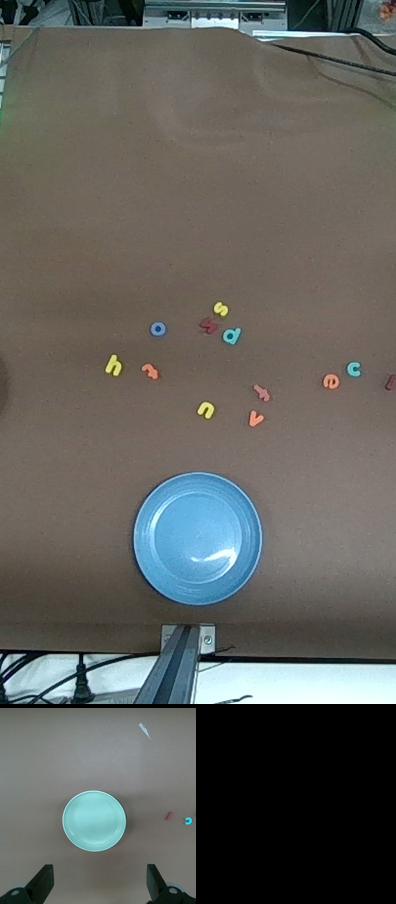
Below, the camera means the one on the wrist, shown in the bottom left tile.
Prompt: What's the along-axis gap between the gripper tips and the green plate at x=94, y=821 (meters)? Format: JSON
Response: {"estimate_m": 0.350}

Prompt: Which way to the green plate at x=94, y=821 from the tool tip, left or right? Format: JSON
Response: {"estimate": "left"}

